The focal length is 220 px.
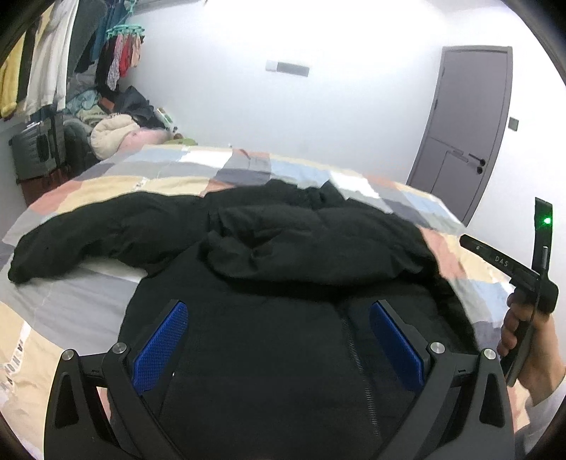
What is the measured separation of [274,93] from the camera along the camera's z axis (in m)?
1.485

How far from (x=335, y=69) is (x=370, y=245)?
1.748 m

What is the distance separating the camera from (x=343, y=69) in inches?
52.46

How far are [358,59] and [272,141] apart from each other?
1.076 metres

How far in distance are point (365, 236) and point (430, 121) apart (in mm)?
2070

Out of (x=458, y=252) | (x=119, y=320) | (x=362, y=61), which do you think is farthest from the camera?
(x=362, y=61)

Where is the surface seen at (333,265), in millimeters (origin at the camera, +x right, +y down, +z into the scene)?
(74, 37, 289)

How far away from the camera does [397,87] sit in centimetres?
137.4

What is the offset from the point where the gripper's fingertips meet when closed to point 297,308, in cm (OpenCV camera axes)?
(2.5, 5.8, 14.4)

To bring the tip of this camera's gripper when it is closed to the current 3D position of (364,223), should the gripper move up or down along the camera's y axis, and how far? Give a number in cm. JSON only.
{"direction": "up", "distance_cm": 5.8}

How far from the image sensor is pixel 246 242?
322 millimetres

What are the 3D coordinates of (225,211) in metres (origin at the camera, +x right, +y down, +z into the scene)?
(-0.084, -0.043, 0.340)

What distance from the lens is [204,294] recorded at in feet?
0.897

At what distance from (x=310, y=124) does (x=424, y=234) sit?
1.418m

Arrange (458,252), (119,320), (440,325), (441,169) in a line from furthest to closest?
(441,169), (458,252), (440,325), (119,320)

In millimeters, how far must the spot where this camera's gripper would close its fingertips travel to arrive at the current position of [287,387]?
124

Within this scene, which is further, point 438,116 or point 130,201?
point 438,116

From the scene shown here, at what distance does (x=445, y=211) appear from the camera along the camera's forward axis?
2.700 ft

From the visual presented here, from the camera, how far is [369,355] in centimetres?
21.7

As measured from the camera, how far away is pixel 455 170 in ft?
4.099

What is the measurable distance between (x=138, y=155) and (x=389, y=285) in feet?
3.192

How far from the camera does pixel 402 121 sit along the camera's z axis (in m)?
1.564

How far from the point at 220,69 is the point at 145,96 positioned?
28.28 inches

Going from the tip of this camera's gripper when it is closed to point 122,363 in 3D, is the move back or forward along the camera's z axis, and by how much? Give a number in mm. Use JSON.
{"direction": "back", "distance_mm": 77}

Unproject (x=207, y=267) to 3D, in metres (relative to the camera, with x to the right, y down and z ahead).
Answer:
(-0.106, 0.044, 0.311)

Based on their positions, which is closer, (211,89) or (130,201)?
(130,201)

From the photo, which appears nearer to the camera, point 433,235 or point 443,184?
point 433,235
